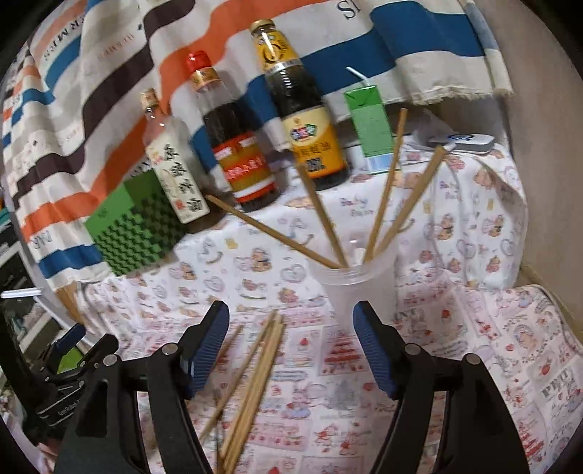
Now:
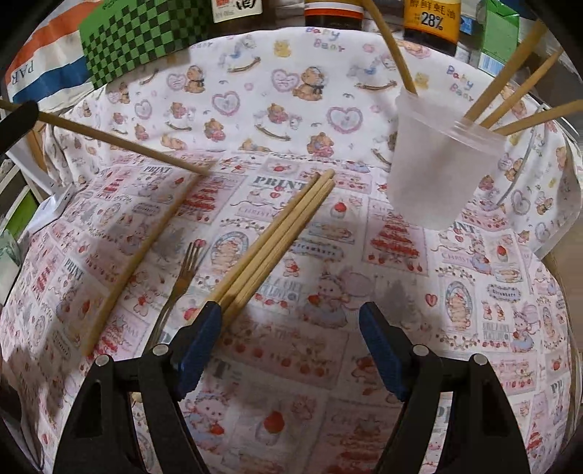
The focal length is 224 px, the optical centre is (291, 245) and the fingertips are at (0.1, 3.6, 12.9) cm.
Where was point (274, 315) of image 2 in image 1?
[269, 418]
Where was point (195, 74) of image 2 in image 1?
[186, 267]
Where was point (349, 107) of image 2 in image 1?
[292, 265]
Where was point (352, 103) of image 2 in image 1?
[292, 262]
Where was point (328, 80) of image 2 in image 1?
[269, 253]
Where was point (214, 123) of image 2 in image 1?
[212, 298]
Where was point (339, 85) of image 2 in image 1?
[278, 254]
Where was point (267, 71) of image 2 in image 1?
[229, 259]
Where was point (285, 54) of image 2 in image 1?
[235, 246]
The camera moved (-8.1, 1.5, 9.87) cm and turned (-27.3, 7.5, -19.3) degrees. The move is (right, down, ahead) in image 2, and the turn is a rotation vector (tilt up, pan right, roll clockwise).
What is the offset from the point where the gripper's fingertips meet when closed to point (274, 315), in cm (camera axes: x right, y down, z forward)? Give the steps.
In image 1: (269, 418)
Lens distortion: too large to triangulate
Estimated depth ≈ 13.0 cm
Right of the camera ≈ -1.1 cm
Down from the camera ≈ 4.2 cm
From the fingertips = (right, down, depth) − fingertips = (-1.1, 4.2, 13.0) − (0.1, 3.6, 12.9) = (-1.2, 0.6, 0.1) cm
Between the fingers? yes
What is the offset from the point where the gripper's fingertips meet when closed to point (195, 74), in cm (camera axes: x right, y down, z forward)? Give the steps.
In image 1: (186, 267)
Lens distortion: too large to triangulate
Estimated depth ≈ 17.7 cm
Right of the camera ≈ -10.7 cm
Down from the camera ≈ -19.1 cm
From the fingertips = (right, down, depth) − fingertips = (-10.7, -19.1, 17.7) − (0.1, 3.6, 12.9) = (-10.8, -22.7, 4.8) cm
Between the fingers? no
